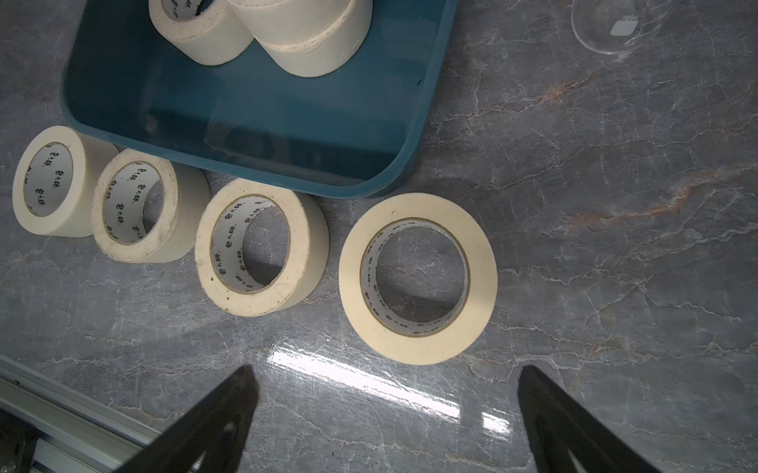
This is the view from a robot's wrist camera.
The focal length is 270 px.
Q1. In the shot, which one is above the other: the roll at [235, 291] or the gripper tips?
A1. The roll at [235, 291]

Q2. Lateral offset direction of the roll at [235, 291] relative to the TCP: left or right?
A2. Left

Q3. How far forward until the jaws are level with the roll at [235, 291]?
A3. About 118 millimeters

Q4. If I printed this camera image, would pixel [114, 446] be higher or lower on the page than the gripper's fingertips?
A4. Lower

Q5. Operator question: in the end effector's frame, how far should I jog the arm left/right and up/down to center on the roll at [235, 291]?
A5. Left by 128 millimeters; down by 57 millimeters

